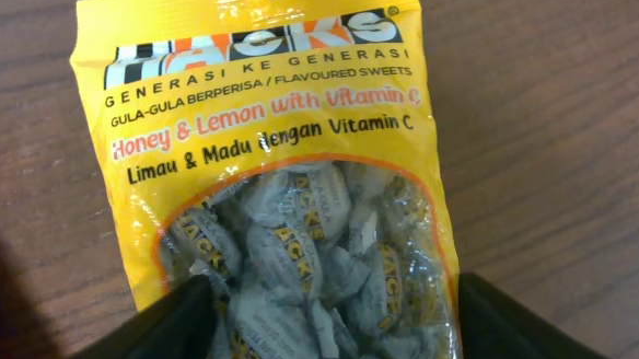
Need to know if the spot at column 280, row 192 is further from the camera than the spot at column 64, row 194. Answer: No.
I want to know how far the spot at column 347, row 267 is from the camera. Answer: 9.4 cm.
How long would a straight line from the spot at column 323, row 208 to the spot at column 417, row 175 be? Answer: 2.7 cm.
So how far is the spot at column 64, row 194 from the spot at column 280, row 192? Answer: 8.3 cm.
